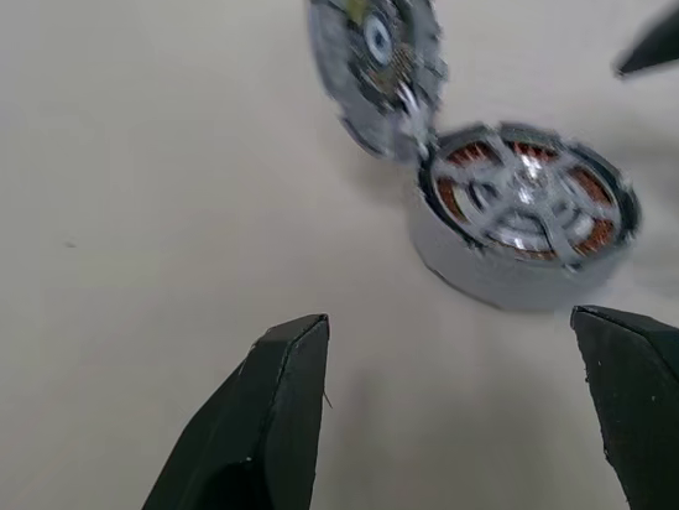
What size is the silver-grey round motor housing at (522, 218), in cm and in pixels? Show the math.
Real size ≈ 8.1 cm
Edge pixels: (418, 174), (620, 261)
Size in the image = sqrt((620 - 418)^2 + (261 - 174)^2) = 220 px
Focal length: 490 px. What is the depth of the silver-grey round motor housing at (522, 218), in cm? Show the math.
Depth = focal length * real size / size in the image = 490 * 8.1 / 220 = 18.0 cm
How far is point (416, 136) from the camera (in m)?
0.188
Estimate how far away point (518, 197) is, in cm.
18.4
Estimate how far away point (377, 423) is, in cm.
14.0
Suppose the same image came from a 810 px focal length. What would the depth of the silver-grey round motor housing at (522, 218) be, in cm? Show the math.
Depth = focal length * real size / size in the image = 810 * 8.1 / 220 = 29.8 cm
